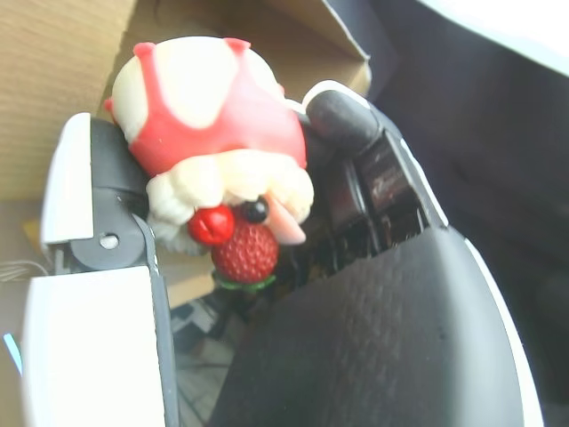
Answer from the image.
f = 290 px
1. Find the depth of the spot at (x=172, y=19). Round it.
0.28 metres.
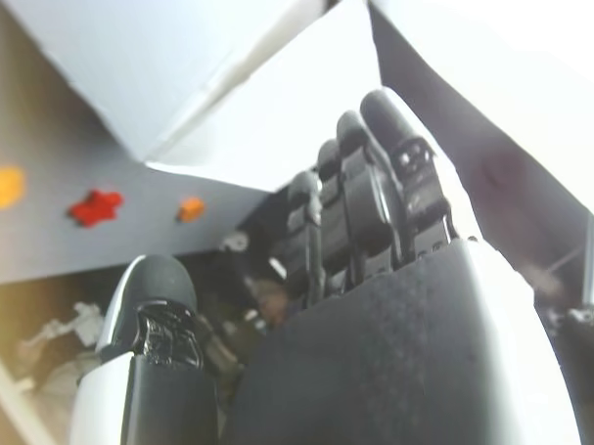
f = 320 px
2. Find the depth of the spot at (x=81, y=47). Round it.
0.19 metres.
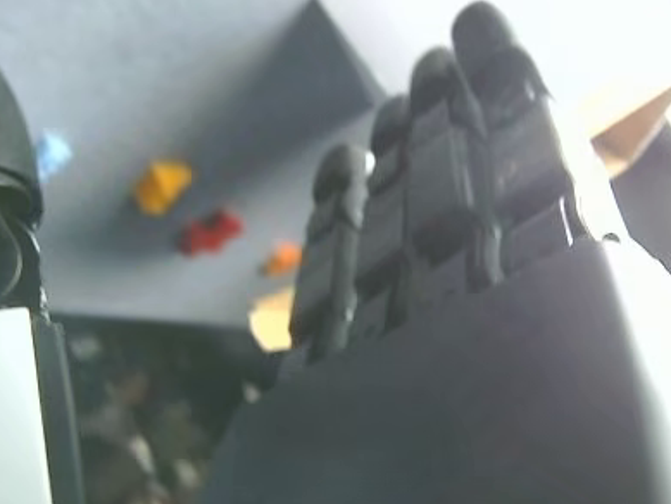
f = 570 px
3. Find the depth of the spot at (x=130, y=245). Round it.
0.50 metres.
